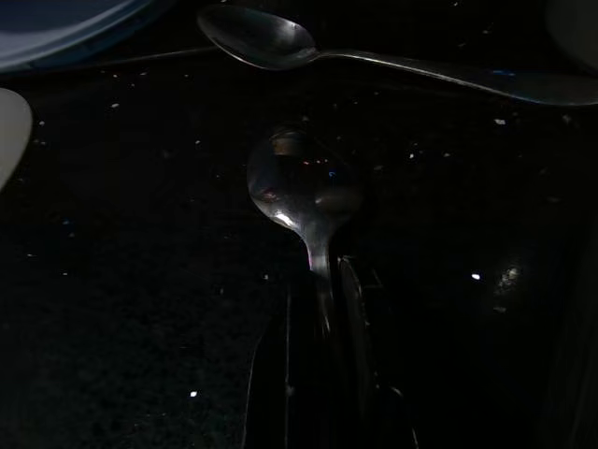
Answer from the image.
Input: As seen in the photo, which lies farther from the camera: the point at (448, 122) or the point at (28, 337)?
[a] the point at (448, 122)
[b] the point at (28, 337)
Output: [b]
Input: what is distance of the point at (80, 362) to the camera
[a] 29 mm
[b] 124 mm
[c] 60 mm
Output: [b]
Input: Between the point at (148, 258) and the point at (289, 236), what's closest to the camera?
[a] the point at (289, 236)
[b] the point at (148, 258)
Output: [a]
